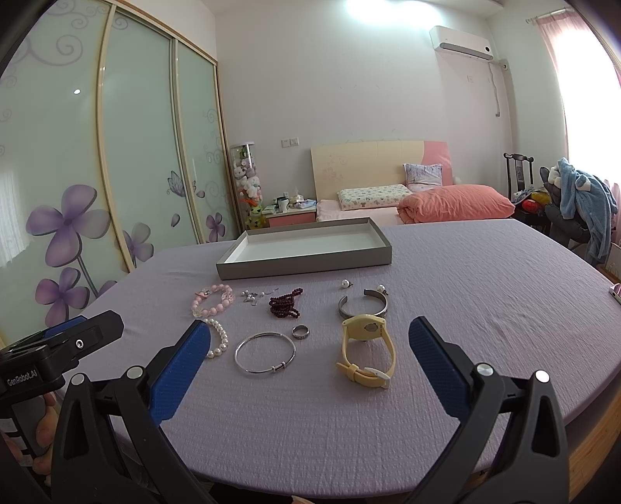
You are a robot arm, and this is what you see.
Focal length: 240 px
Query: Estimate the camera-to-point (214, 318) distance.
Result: I'd estimate 32.5 centimetres.
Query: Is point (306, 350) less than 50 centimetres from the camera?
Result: Yes
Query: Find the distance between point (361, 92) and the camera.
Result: 201.1 centimetres or so.
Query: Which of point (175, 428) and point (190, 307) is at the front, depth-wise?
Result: Point (175, 428).
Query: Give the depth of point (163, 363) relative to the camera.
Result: Point (163, 363) sits about 6.9 centimetres away.
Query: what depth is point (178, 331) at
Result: Close to 29.7 centimetres.
